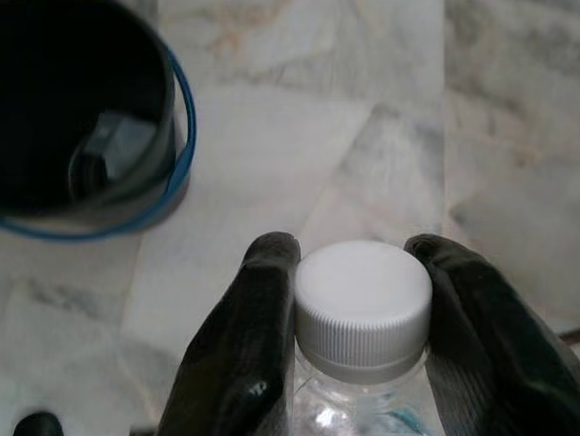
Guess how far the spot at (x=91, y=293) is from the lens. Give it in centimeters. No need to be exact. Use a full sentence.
The distance from the camera to the spot at (x=91, y=293) is 70 centimeters.
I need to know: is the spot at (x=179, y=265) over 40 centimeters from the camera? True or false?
true
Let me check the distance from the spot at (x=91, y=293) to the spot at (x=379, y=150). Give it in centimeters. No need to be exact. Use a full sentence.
Measured in 3D, the distance from the spot at (x=91, y=293) to the spot at (x=379, y=150) is 59 centimeters.
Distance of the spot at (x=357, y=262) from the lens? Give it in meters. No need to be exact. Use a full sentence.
The depth of the spot at (x=357, y=262) is 0.09 meters.
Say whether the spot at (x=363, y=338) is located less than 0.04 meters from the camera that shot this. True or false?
false
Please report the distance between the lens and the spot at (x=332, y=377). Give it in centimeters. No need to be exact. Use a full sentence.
From the viewpoint of this photo, the spot at (x=332, y=377) is 8 centimeters away.
